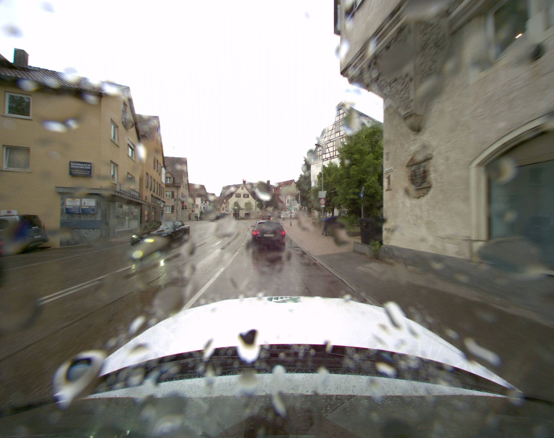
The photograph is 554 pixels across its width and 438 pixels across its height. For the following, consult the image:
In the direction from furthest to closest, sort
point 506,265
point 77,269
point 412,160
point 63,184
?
point 63,184
point 77,269
point 412,160
point 506,265

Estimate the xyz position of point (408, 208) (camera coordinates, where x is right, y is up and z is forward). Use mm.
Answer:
(3527, 252, 5705)

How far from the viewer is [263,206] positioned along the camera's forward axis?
54516mm

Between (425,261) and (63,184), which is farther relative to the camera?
(63,184)

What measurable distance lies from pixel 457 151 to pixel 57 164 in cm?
1790

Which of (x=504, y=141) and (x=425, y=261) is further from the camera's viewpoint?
(x=425, y=261)

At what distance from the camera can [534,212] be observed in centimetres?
367

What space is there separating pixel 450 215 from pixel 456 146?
1453 mm

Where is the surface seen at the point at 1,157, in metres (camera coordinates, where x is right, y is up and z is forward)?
(-14.61, 3.13, 10.83)

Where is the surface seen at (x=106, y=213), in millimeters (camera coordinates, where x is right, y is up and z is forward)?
(-11584, 245, 13790)

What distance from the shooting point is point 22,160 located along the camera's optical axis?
37.0ft

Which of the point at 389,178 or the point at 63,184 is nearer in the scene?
the point at 389,178

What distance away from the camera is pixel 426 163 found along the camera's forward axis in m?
5.13

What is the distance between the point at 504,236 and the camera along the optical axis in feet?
13.2

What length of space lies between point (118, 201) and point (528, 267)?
64.1ft

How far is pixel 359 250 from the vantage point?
858cm

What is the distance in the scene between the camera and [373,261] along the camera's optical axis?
6869 mm

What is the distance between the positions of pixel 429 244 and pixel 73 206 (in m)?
17.0

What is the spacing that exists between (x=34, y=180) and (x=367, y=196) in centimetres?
2089

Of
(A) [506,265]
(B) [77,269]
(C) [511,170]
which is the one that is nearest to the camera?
(A) [506,265]

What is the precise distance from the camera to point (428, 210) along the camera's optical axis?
506cm

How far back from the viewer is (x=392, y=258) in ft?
21.1

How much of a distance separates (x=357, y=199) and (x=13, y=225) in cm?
1629
